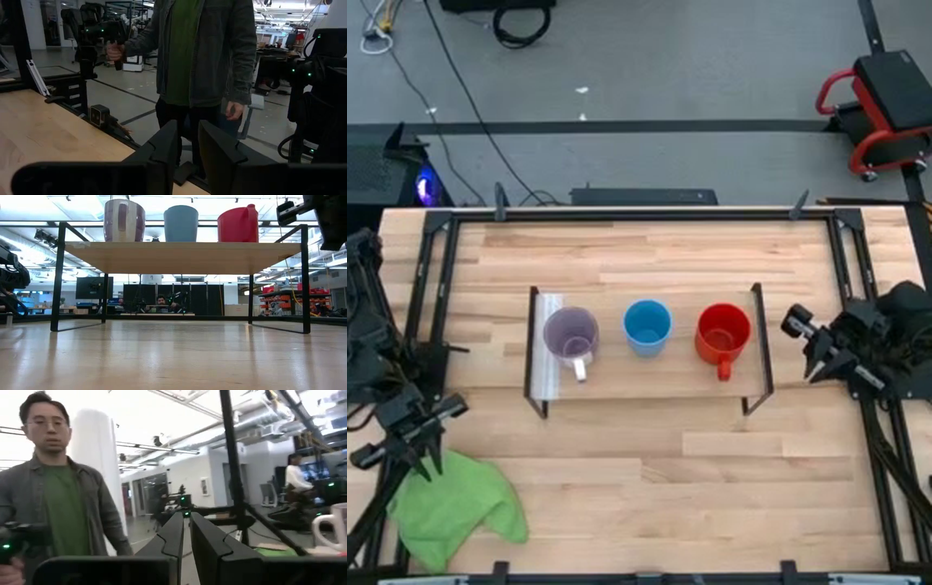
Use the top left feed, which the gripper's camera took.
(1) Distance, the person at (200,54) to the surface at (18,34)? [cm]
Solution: ~65.0cm
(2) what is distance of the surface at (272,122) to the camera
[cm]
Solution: ~258.1cm
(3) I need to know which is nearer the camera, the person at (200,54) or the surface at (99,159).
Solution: the surface at (99,159)
